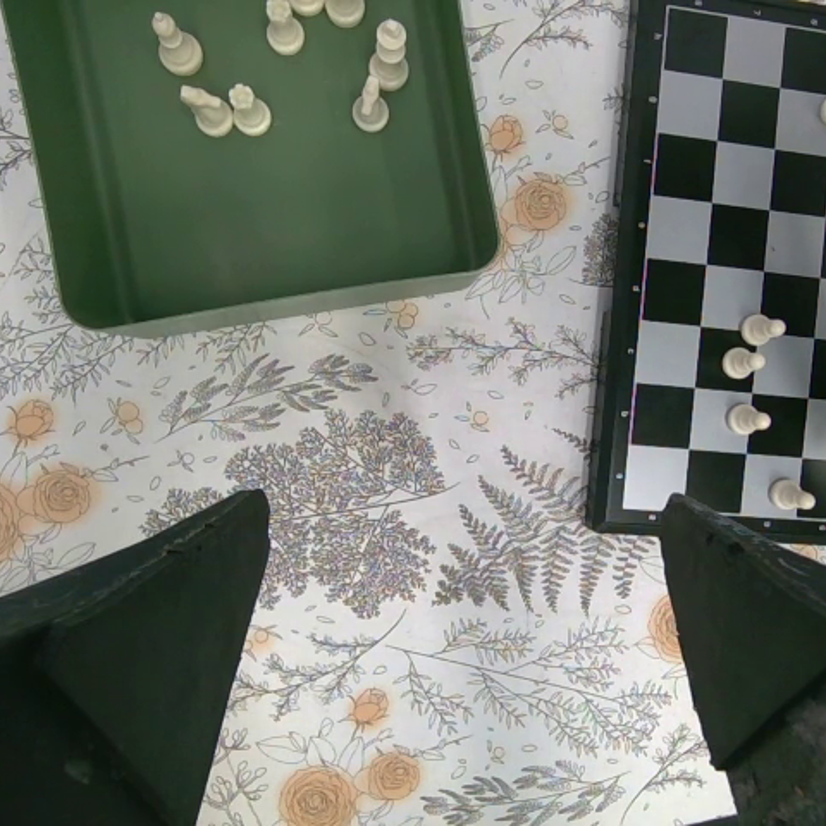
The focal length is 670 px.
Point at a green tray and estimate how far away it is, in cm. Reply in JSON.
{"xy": [184, 231], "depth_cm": 32.7}
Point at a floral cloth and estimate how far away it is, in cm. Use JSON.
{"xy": [460, 661], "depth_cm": 35.3}
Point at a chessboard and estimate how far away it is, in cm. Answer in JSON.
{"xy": [747, 202], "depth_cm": 34.3}
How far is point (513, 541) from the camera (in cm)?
35.4
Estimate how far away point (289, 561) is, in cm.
34.1
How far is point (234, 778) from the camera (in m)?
0.34
